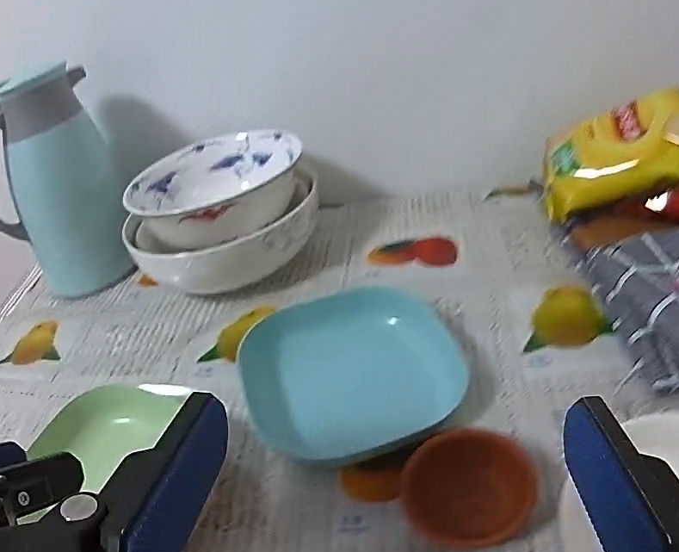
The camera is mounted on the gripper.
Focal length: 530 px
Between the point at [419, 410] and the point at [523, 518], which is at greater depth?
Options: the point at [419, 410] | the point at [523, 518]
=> the point at [419, 410]
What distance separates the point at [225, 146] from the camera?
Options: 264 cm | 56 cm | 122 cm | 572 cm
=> 56 cm
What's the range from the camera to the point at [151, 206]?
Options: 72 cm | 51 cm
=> 51 cm
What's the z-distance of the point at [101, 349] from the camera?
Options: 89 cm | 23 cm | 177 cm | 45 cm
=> 45 cm
